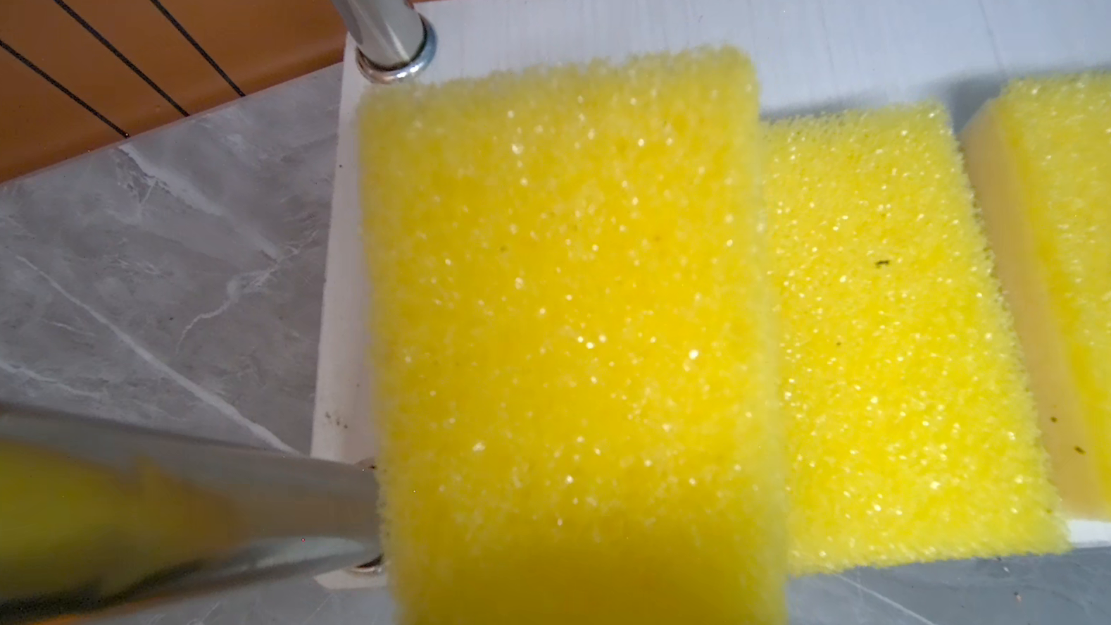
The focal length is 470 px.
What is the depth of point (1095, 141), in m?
0.128
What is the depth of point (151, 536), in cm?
6.6
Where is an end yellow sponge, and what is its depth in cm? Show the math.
Pixel: (917, 463)
Edges: (890, 109), (929, 559)
Apparent size = sqrt((929 - 890)^2 + (559 - 109)^2) = 452 px
True size ≈ 11.3 cm
Depth = focal length * true size / apparent size = 470 * 11.3 / 452 = 11.8 cm
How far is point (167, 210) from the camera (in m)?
0.248
